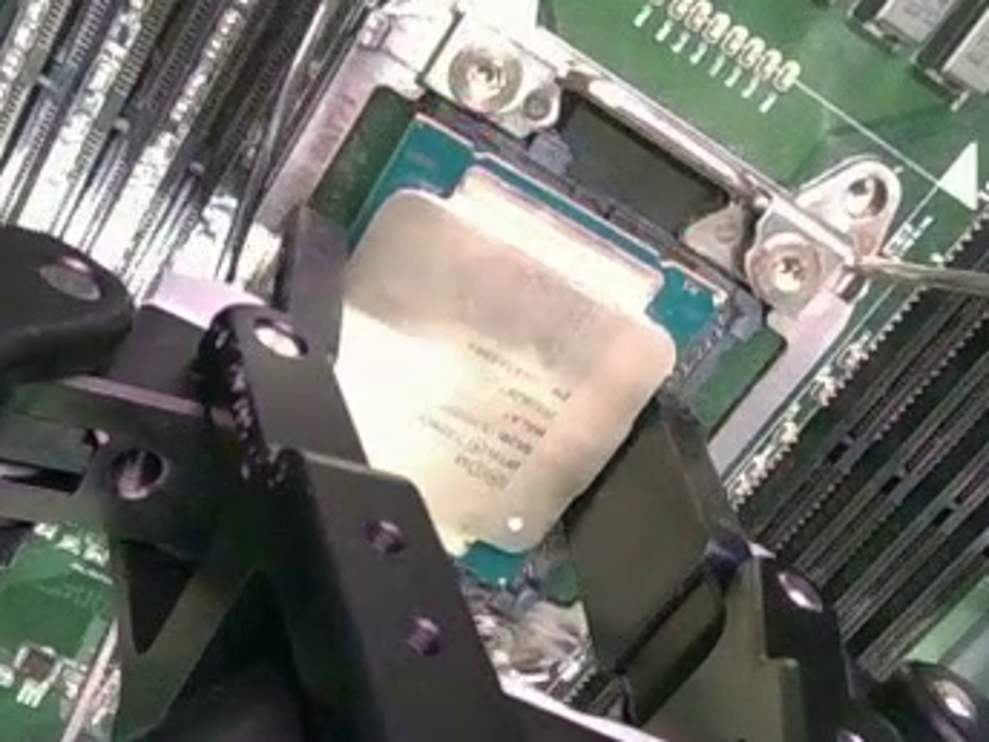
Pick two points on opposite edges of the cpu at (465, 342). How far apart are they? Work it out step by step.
Physical span ≈ 4.3 cm
Opposite edges: (348, 265), (620, 444)
Span in pixels = √((620 - 348)² + (444 - 265)²) = 326 px
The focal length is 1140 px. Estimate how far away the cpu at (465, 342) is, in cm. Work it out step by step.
Depth = focal length · physical span / span in pixels = 1140 · 4.3 / 326 = 15.0 cm
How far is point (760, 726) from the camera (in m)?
0.10
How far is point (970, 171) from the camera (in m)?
0.15
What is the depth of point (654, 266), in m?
0.15
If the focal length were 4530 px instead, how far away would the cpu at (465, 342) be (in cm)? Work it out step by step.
Depth = focal length · physical span / span in pixels = 4530 · 4.3 / 326 = 59.8 cm
